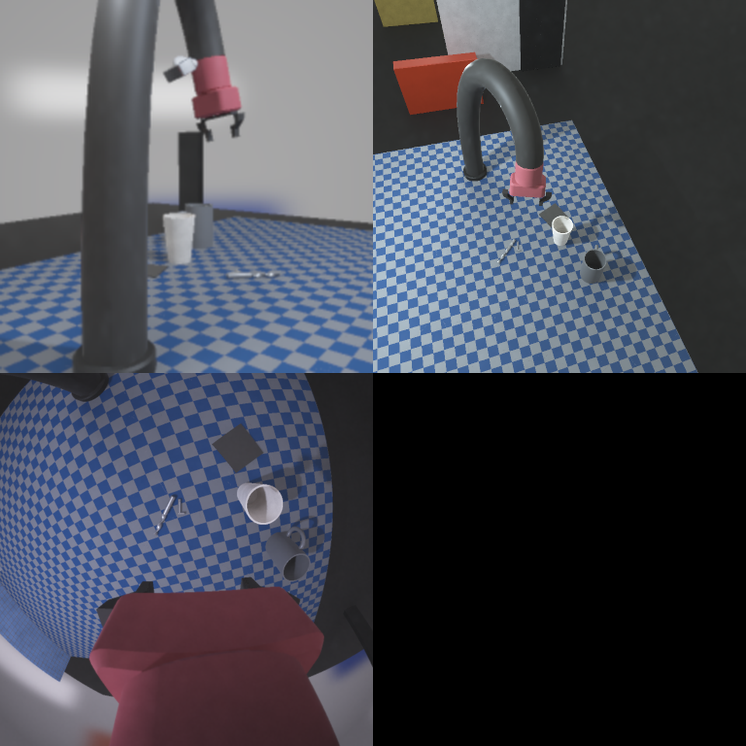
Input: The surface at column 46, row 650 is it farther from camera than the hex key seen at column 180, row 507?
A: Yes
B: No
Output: A
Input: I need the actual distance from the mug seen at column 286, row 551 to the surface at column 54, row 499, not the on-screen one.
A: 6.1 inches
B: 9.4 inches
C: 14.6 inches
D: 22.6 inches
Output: D
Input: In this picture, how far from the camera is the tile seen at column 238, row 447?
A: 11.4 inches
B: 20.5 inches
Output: A
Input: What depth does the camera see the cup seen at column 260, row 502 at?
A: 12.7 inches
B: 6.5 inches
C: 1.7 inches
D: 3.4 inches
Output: A
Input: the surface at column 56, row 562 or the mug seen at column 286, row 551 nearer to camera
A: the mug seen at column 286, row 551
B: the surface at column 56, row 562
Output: A
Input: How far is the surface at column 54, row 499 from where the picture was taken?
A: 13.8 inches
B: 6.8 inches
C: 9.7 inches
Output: A
